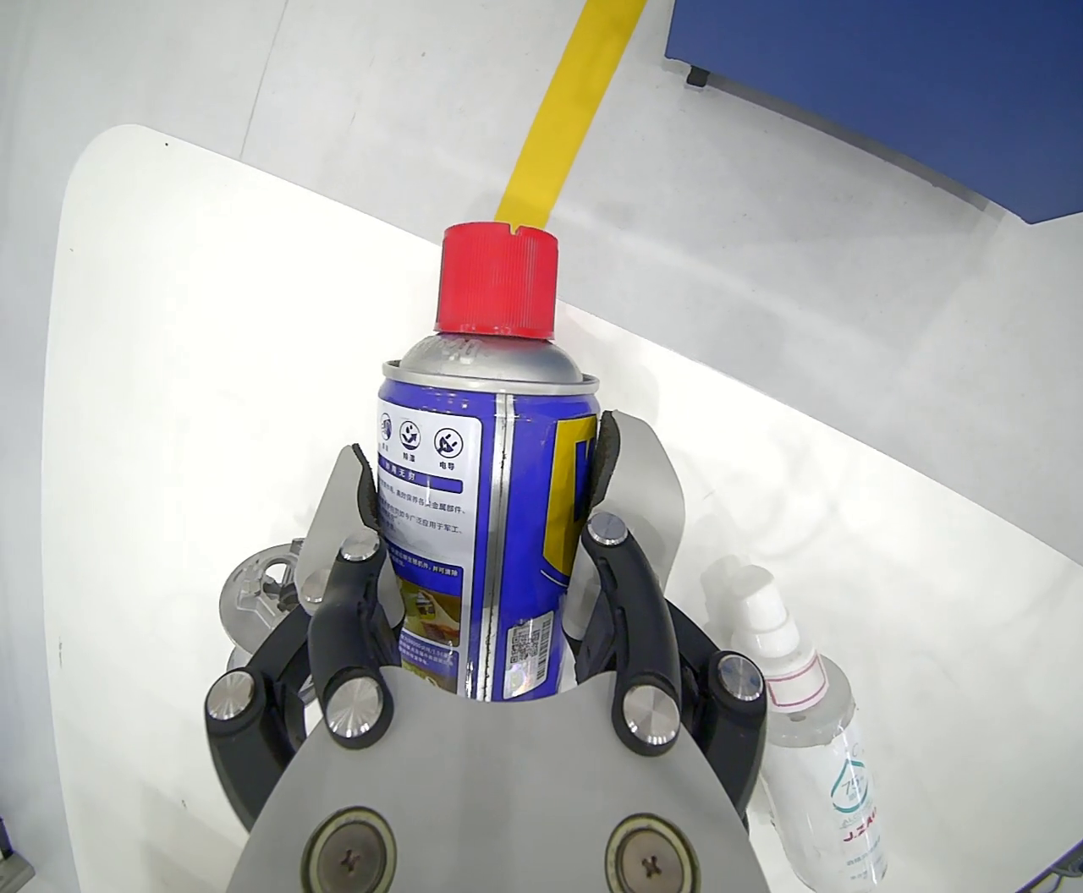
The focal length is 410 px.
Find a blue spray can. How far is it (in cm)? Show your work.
Pixel: (499, 508)
Edges: (377, 454), (589, 467)
Size in pixels = sqrt((589 - 377)^2 + (467 - 454)^2) = 212 px
Real size ≈ 5.3 cm
Depth = focal length * real size / size in pixels = 410 * 5.3 / 212 = 10.2 cm
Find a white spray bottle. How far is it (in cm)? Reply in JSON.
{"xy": [821, 728], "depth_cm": 11.4}
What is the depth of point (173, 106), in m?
0.876
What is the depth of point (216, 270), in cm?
16.5
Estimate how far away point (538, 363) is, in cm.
9.7
